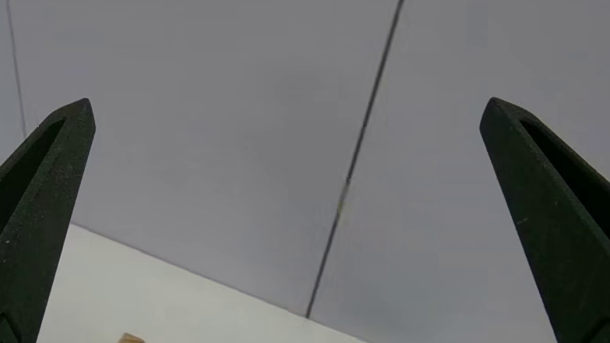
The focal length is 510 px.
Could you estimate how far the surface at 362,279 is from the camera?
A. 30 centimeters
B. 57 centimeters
B
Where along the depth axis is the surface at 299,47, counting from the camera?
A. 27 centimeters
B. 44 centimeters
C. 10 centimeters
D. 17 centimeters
B
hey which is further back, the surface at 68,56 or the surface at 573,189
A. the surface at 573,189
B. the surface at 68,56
B
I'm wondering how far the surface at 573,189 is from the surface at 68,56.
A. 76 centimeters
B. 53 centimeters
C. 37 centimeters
B
